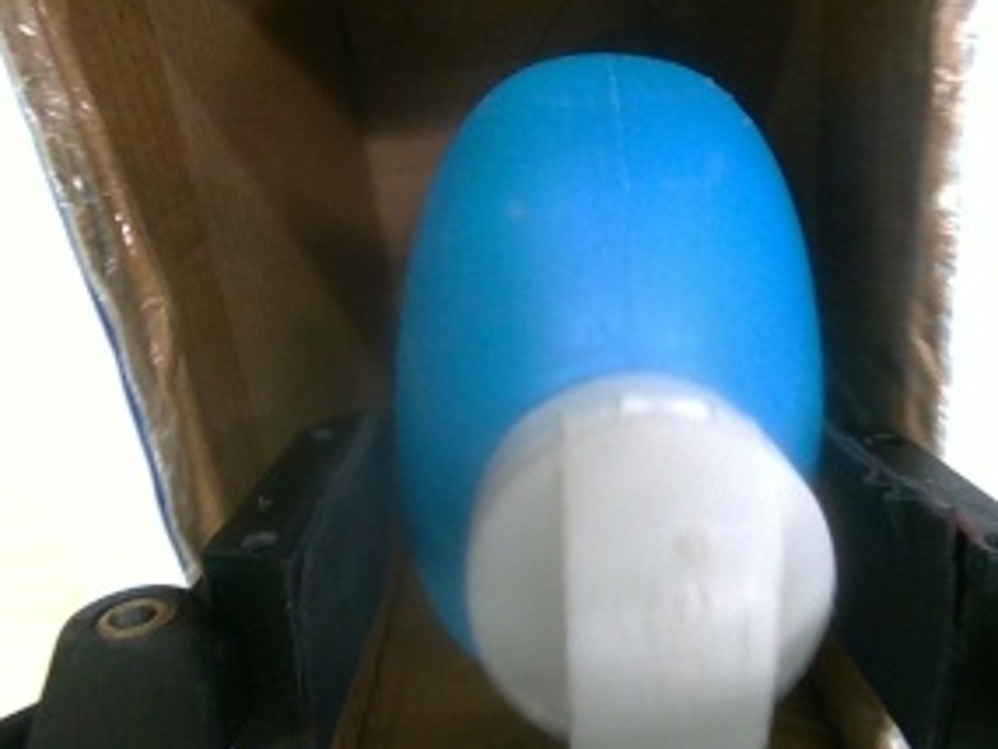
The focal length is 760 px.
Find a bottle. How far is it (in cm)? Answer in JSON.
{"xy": [607, 372], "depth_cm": 7.0}
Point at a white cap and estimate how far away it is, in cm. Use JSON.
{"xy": [649, 554], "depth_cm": 6.1}
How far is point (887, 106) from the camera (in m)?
0.090
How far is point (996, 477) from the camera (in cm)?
27.4
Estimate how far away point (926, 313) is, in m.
0.088
